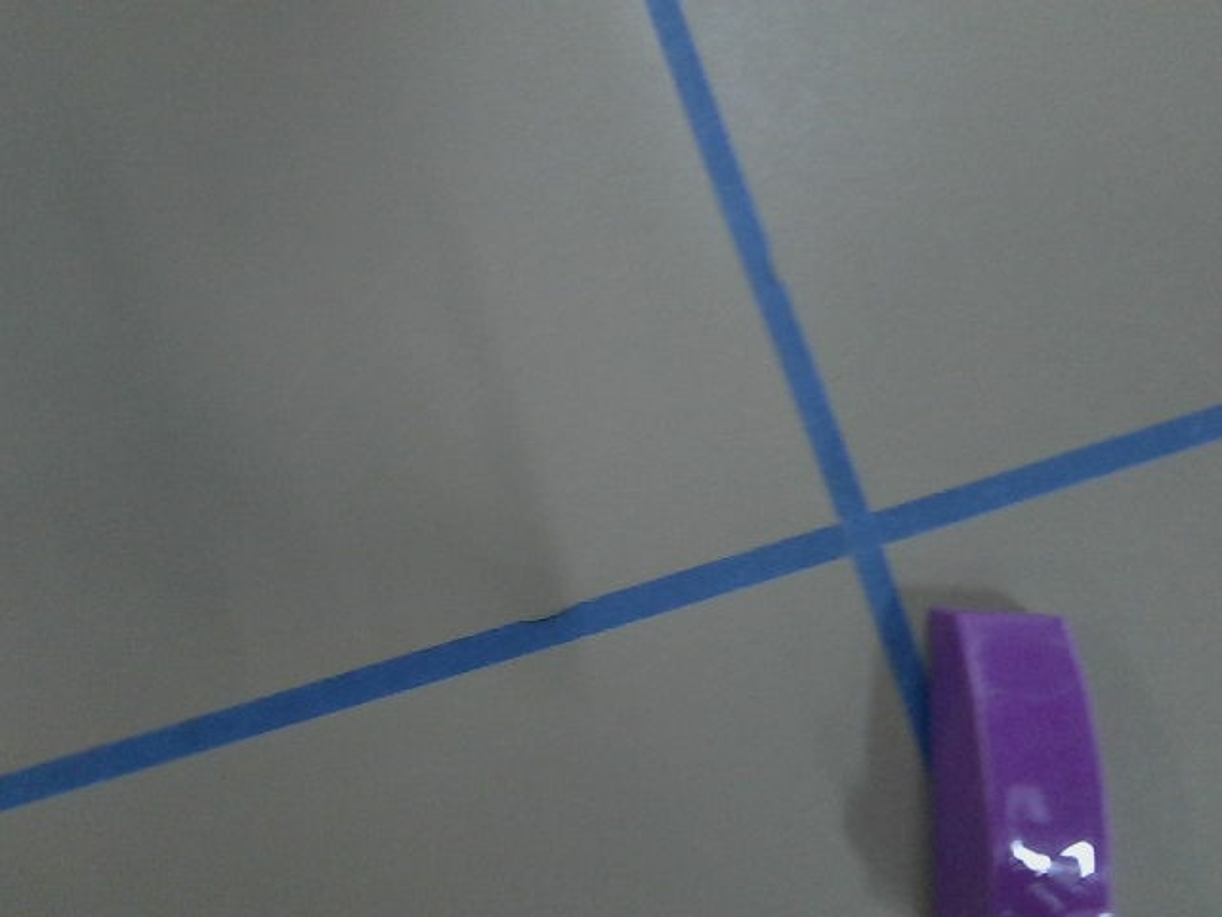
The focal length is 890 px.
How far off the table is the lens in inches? 10.3 inches
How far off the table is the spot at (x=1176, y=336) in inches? 0.0 inches
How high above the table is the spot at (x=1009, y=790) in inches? 1.3 inches
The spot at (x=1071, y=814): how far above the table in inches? 1.3 inches
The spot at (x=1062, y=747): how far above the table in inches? 1.3 inches
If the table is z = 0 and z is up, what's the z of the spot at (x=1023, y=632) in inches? 0.9 inches
